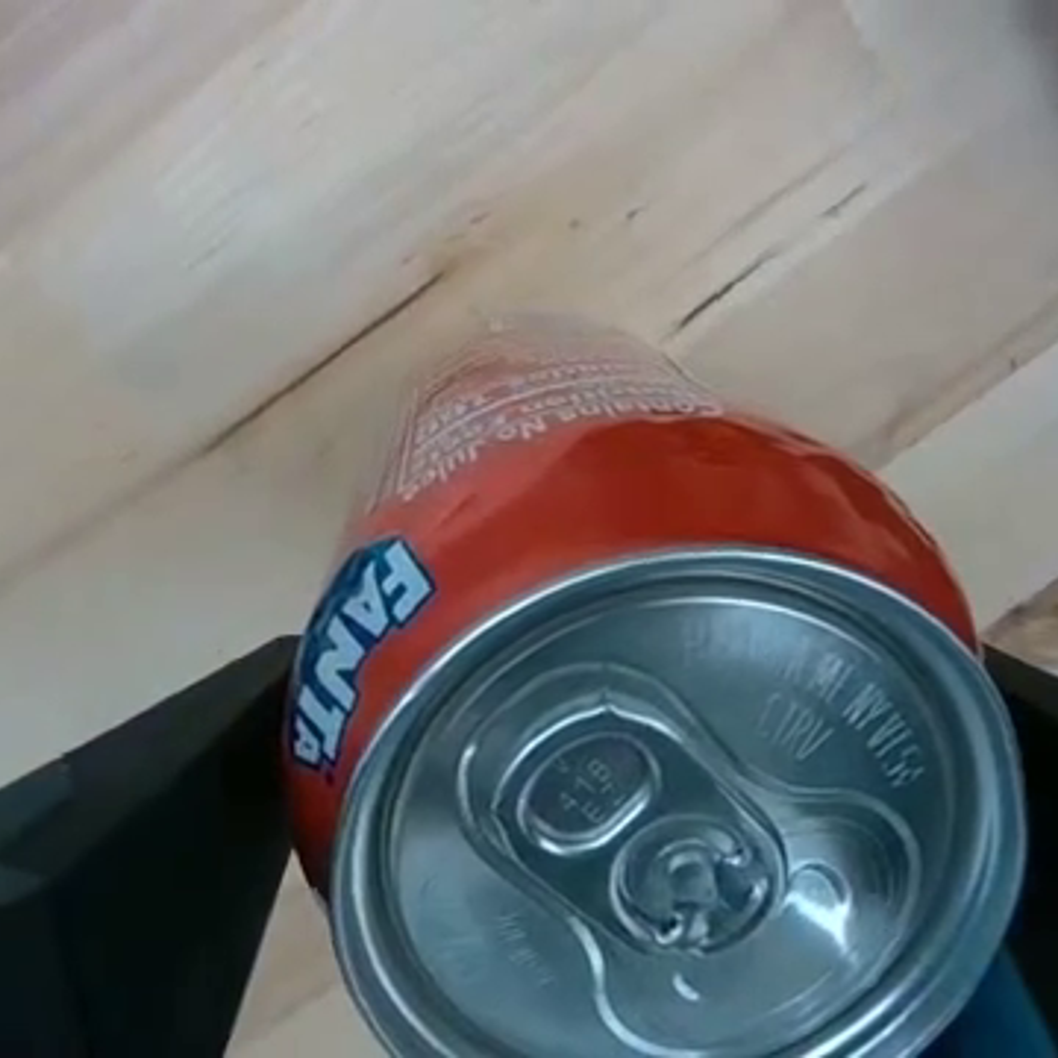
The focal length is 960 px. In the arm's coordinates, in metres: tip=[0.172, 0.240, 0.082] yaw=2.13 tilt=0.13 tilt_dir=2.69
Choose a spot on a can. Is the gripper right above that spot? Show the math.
Can: pixel (653, 745)
Where the gripper would land: (642, 695)
Gap right in the image ≈ -0.006 m
Gap up in the image ≈ 0.013 m (measured in the arm's xy plane; from this camera angle, the point appears below the landing spot)
Image right, in the arm's axes = (cos(yaw), sin(yaw)) = (cos(2.13), sin(2.13)) = (-0.531, 0.848)
Image up, in the arm's axes = (-sin(yaw), cos(yaw)) = (-0.848, -0.531)
Move = gap right × image right + gap up × image up = -0.006 × (-0.531, 0.848) + 0.013 × (-0.848, -0.531) = (-0.008, -0.012) m
Target = tip + move = (0.172, 0.240) + (-0.008, -0.012) = (0.164, 0.228) m
Distance to move = √((-0.008)² + (-0.012)²) = 0.014 m
Lined up (within 0.02 m)? 0.014 < 0.02, so yes
